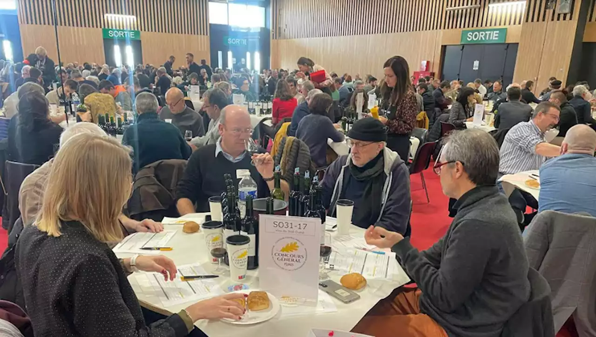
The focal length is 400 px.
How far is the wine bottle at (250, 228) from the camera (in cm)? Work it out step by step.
Endpoints: (249, 196), (249, 269)
Physical size ≈ 29.6 cm
Apparent size = 269 - 196 = 73 px
Depth = focal length * physical size / apparent size = 400 * 29.6 / 73 = 162.2 cm
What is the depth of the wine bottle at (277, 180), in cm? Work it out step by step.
Endpoints: (276, 166), (279, 199)
Physical size ≈ 17.7 cm
Apparent size = sqrt((279 - 276)^2 + (199 - 166)^2) = 33 px
Depth = focal length * physical size / apparent size = 400 * 17.7 / 33 = 214.5 cm
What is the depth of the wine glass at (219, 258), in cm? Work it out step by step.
Endpoints: (218, 247), (218, 273)
Physical size ≈ 11.0 cm
Apparent size = 273 - 247 = 26 px
Depth = focal length * physical size / apparent size = 400 * 11.0 / 26 = 169.2 cm
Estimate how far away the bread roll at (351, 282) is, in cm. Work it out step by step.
Endpoints: (340, 281), (366, 281)
Physical size ≈ 10.5 cm
Apparent size = 366 - 340 = 26 px
Depth = focal length * physical size / apparent size = 400 * 10.5 / 26 = 161.5 cm
